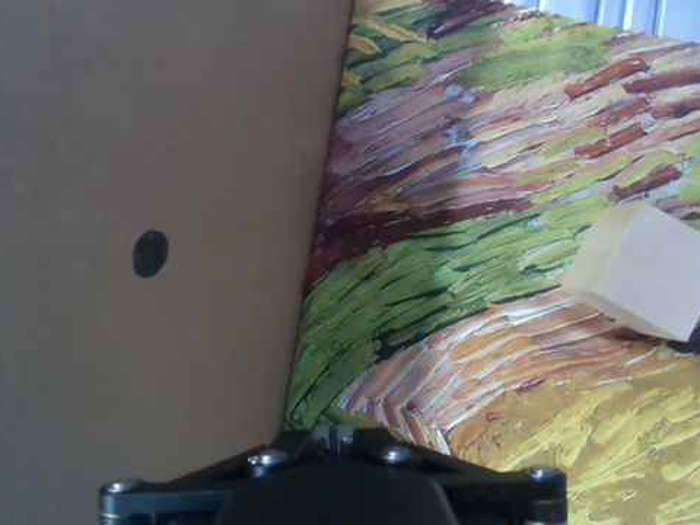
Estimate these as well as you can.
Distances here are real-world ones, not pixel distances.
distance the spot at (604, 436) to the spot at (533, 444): 4.6 centimetres
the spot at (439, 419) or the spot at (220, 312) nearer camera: The spot at (220, 312)
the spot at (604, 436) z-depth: 42.5 centimetres
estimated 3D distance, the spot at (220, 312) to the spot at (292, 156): 10.5 centimetres
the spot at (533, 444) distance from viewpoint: 42.5 centimetres
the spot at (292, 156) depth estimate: 39.1 centimetres
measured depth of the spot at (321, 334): 42.2 centimetres
